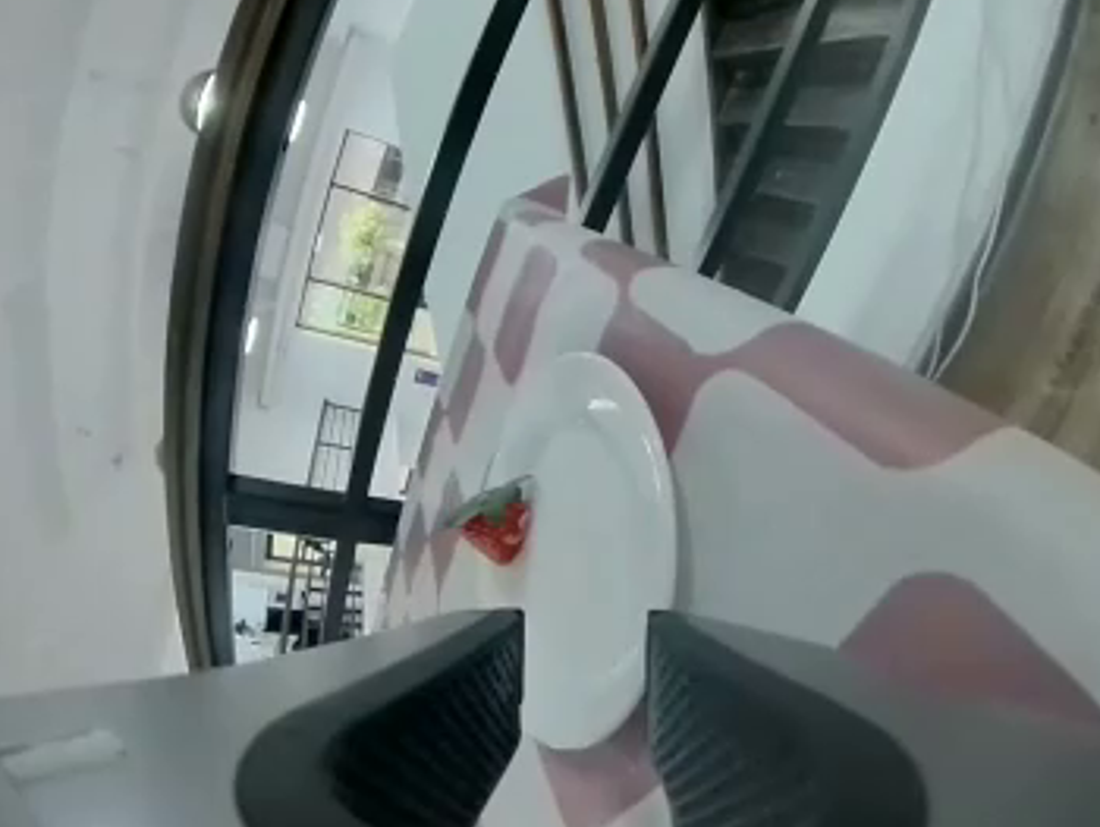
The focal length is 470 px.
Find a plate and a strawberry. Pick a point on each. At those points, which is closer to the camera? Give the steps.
Plate: pixel (598, 514), depth ≈ 17.7 cm
Strawberry: pixel (498, 526), depth ≈ 22.6 cm
Comparison: 17.7 < 22.6
Closer to the camera: plate
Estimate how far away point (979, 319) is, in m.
0.692
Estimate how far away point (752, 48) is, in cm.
160.4
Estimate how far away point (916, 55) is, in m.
0.741
